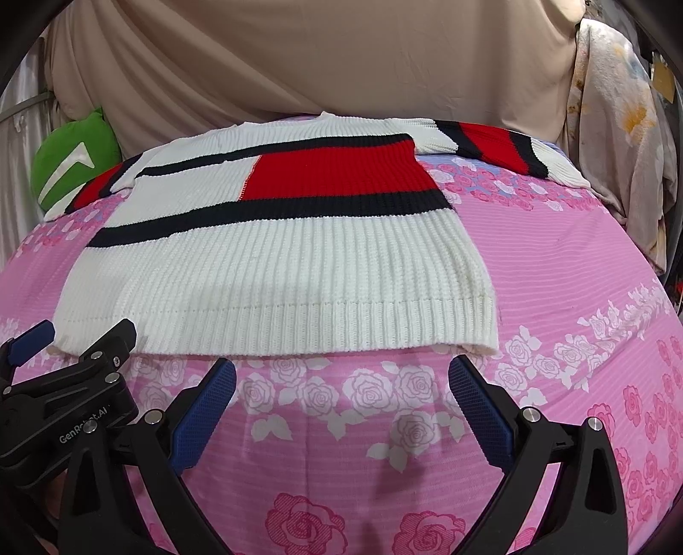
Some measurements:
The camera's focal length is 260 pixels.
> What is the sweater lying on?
A pink floral sheet
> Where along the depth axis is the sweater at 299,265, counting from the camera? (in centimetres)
19.9 centimetres
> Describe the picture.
A white knitted sweater with black stripes and a red block is spread out on a pink floral sheet, with black gripper jaws with blue pads in the foreground.
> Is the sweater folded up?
No, it's spread out.
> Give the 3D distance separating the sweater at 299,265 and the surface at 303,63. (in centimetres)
55.1 centimetres
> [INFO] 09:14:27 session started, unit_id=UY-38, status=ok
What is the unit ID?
The unit ID is UY-38.
